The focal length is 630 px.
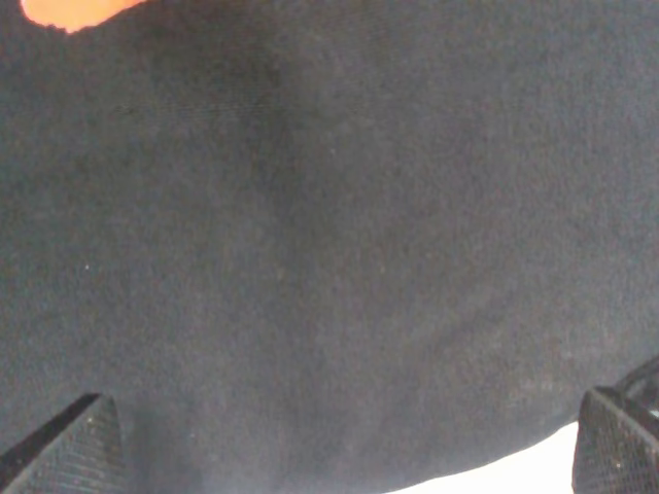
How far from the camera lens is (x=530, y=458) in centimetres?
17.1

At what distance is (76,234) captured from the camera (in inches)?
5.13

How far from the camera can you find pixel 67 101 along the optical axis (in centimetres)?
11.5

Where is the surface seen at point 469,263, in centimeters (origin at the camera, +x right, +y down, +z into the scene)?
(3.0, 0.4, 13.7)

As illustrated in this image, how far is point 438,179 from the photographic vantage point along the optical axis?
0.418 ft

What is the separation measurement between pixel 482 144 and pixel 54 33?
82mm

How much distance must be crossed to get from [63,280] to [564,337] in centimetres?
11.4

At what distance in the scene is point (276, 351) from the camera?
14.3 cm

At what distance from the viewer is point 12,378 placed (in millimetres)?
144

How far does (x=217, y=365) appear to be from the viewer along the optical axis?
5.64 inches

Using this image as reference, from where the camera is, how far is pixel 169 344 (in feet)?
0.463

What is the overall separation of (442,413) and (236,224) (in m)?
0.071

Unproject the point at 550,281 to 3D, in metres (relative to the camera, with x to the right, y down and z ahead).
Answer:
(0.049, 0.008, 0.141)

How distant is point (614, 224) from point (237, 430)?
0.099 m

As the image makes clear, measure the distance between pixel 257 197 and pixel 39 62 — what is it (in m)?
0.046

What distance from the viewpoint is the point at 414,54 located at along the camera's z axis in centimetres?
11.8

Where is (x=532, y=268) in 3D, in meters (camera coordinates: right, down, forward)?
(0.044, 0.004, 0.139)
